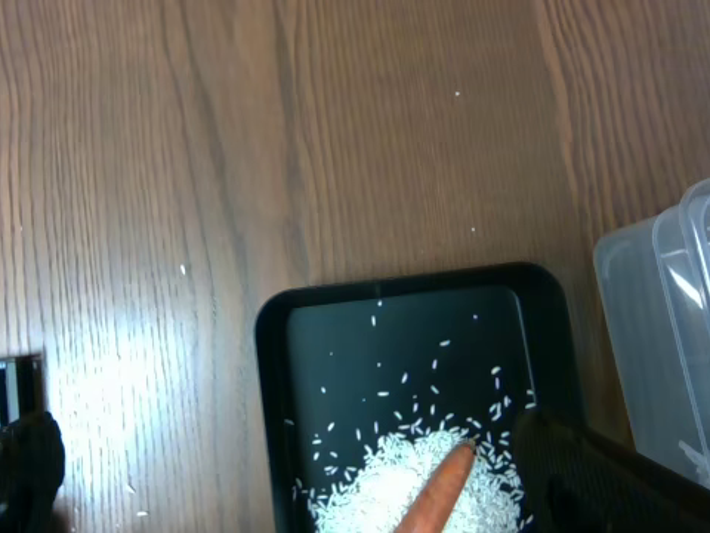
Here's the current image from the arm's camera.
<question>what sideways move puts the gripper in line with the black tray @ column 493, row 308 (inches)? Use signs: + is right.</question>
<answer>5.5</answer>
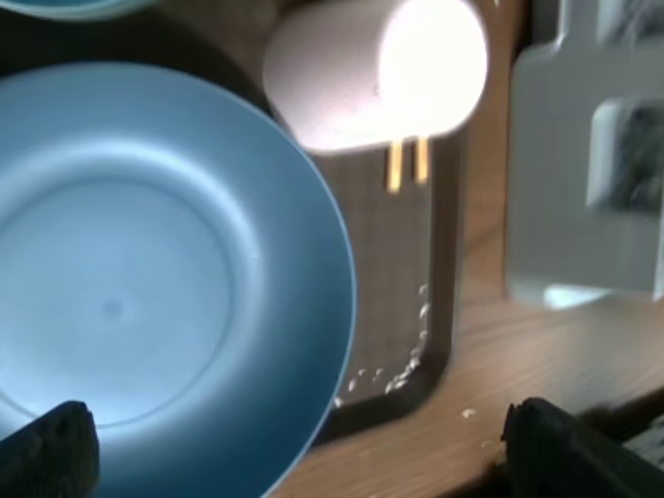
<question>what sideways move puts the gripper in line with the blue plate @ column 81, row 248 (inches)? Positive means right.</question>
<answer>-3.7</answer>
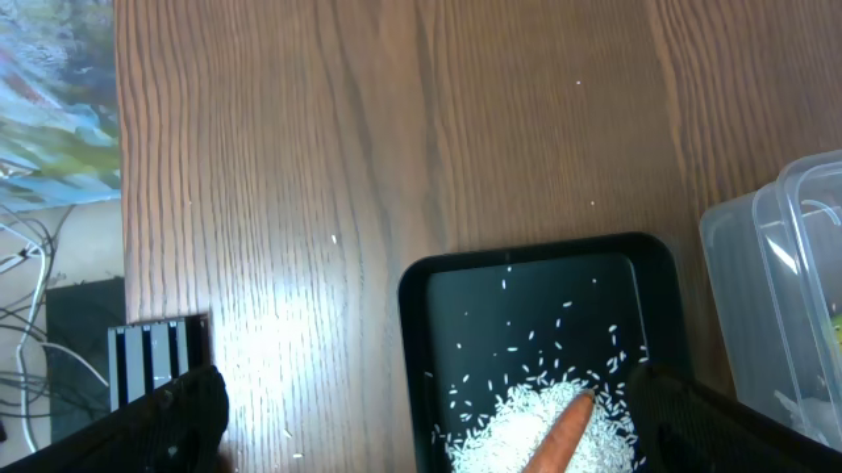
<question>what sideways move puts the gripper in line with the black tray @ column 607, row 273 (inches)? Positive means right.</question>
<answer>5.4</answer>
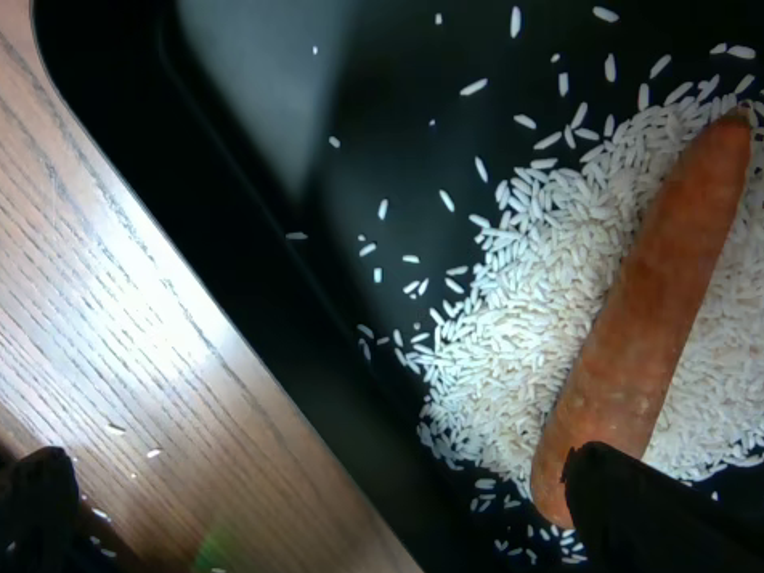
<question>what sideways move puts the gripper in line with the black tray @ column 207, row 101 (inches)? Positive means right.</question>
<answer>-1.2</answer>
